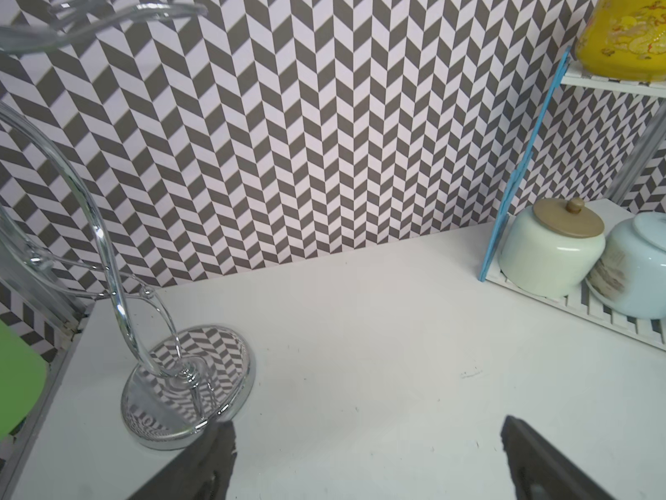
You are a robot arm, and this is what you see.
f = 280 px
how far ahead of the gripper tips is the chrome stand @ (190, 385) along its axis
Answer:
approximately 18.2 centimetres
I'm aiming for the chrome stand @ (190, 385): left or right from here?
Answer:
left
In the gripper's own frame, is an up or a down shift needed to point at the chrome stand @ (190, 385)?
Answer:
down
